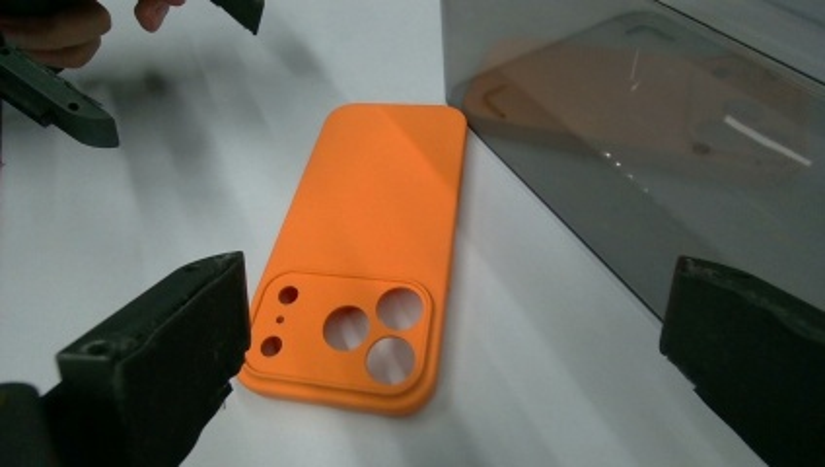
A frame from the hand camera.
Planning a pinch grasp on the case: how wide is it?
0.07 m
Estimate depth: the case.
0.17 m
